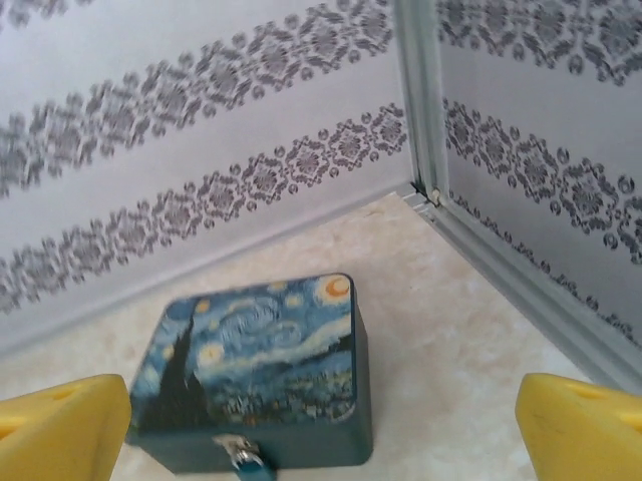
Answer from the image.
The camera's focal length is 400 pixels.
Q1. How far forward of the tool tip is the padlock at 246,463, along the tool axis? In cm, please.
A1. roughly 11.3 cm

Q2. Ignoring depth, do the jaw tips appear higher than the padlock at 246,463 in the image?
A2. yes

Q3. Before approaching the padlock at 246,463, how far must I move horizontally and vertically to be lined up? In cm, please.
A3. 5.3 cm left / 18.7 cm down

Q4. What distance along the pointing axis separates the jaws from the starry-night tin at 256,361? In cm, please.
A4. roughly 15.3 cm

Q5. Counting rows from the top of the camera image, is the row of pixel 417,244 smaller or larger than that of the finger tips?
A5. smaller

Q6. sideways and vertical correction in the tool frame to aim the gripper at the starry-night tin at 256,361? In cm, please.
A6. 4.7 cm left / 12.9 cm down

